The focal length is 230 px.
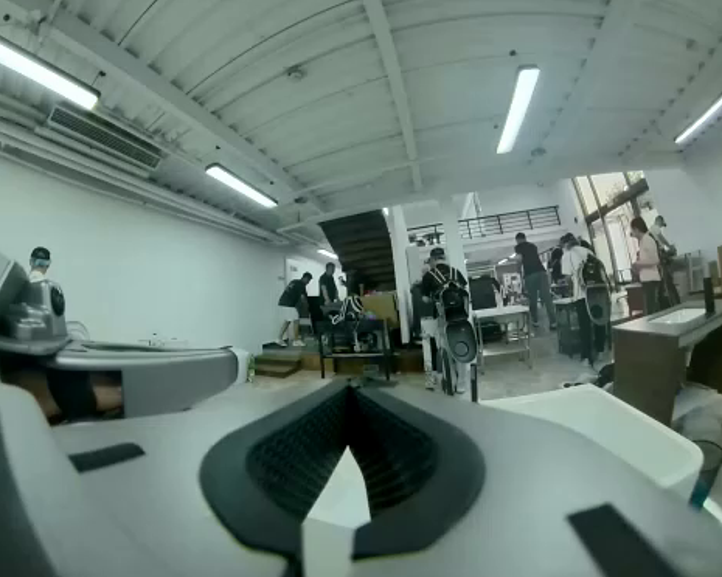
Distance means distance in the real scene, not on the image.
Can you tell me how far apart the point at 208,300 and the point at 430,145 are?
3.924 meters

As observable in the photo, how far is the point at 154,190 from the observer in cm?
200.0

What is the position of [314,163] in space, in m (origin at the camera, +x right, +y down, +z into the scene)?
(-0.590, -1.594, 2.669)

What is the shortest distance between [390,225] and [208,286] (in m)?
3.203

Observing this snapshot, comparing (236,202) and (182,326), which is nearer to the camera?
(182,326)

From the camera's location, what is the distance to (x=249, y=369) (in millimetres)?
3440

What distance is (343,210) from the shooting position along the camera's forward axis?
3.724m

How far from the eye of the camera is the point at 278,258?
501.6 centimetres

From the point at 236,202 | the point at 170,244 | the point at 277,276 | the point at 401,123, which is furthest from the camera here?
the point at 277,276

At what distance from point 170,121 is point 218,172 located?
2.355 feet

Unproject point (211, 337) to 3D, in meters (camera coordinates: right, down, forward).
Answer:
(-2.345, 0.830, 3.297)

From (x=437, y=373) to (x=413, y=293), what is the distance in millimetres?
1404

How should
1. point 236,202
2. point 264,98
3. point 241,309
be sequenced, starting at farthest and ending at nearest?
point 241,309, point 236,202, point 264,98

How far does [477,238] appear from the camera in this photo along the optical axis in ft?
20.789

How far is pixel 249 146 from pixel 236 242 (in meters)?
2.220

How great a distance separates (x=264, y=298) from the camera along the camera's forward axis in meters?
4.547

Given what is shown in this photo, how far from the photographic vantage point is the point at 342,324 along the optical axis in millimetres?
3193

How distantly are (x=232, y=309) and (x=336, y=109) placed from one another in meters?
3.499

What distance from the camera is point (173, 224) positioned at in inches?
105.12

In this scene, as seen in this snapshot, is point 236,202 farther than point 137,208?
Yes

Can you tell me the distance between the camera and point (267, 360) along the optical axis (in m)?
3.858

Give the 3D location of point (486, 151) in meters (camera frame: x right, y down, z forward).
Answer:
(1.727, -1.797, 2.604)

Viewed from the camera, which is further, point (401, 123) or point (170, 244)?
point (170, 244)
